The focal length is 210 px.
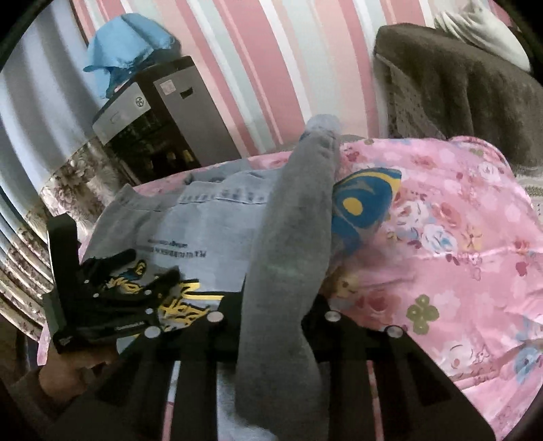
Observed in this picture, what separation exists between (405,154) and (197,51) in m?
0.815

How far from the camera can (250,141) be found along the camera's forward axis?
88.6 centimetres

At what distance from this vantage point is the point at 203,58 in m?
0.592

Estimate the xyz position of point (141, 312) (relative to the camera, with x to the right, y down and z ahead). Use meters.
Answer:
(-0.114, 0.078, 0.143)

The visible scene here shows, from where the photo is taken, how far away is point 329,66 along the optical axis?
0.550m

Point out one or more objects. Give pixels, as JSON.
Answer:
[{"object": "brown fuzzy blanket", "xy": [469, 88]}, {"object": "blue cloth", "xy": [125, 48]}]

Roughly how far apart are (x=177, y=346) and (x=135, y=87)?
65.8 centimetres

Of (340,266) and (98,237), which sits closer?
(340,266)

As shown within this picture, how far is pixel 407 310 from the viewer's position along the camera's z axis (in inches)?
4.86

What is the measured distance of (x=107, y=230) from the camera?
0.919ft

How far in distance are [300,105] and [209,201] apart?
646 millimetres

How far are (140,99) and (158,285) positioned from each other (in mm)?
562

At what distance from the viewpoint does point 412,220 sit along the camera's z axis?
0.171m

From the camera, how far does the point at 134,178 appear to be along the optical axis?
0.752m

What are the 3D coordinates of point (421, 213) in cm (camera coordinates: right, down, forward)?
(15.1, -1.0, 17.1)

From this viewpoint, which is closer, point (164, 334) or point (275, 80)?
point (164, 334)

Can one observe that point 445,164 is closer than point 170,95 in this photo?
Yes

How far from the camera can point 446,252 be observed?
0.136m
